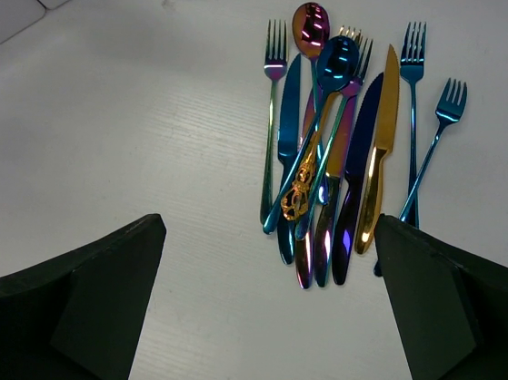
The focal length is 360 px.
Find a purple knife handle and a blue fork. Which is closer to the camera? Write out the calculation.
Purple knife handle: pixel (343, 238), depth ≈ 33.0 cm
Blue fork: pixel (413, 43), depth ≈ 36.7 cm
Comparison: 33.0 < 36.7
Closer to the camera: purple knife handle
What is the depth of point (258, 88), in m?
0.37
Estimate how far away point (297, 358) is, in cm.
31.6
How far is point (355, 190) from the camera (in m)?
0.34
